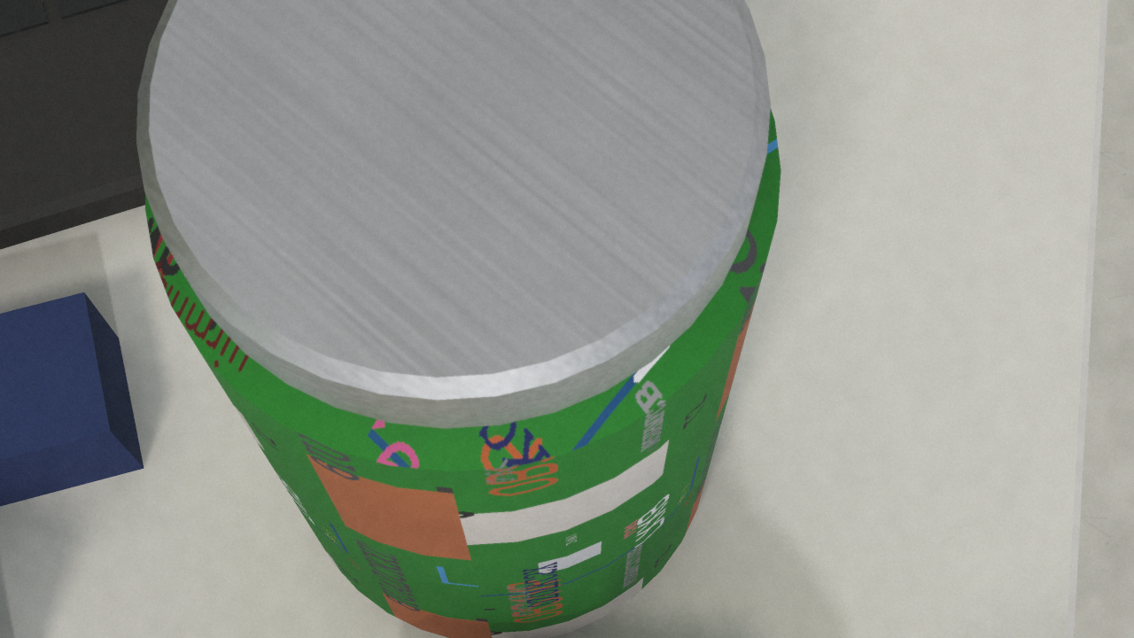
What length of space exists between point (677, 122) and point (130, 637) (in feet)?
0.601

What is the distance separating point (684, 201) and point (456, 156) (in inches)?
1.08

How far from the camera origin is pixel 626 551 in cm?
27.5

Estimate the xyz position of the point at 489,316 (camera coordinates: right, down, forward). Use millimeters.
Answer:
(-9, 0, 187)

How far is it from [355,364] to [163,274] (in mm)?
39

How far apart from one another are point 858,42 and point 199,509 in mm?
177

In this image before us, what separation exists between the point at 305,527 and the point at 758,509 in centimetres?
9.2

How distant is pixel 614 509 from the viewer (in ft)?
0.788

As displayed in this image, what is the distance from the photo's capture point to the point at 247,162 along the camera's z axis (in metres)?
0.194

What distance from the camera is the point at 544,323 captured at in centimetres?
18.7

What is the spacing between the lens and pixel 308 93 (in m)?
0.198

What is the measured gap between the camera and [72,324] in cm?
31.9

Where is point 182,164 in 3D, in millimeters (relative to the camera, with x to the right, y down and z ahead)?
(-45, -18, 194)

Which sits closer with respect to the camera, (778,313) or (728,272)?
(728,272)

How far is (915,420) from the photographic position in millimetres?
338

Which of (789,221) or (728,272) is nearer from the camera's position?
(728,272)

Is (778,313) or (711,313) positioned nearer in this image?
(711,313)

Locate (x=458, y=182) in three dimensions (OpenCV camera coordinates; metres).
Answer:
(-0.013, -0.016, 0.193)

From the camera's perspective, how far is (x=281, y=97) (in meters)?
0.197

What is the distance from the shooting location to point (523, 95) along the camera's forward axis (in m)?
0.197

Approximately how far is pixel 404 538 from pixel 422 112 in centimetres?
7.2
